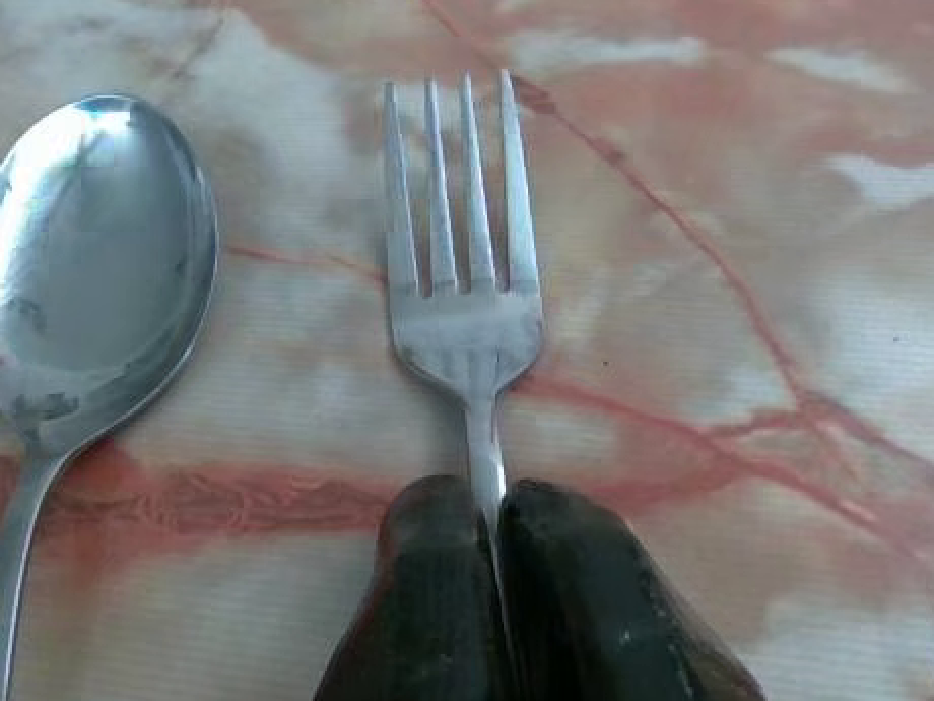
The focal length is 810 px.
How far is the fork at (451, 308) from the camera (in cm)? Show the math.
True size ≈ 2.4 cm
Edge pixels: (391, 315), (539, 300)
Apparent size = √((539 − 391)² + (315 − 300)²) = 149 px
Distance from the camera = focal length × true size / apparent size = 810 × 2.4 / 149 = 13.0 cm
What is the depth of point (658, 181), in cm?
13.9
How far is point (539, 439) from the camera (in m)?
0.117
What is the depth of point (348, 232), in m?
0.141
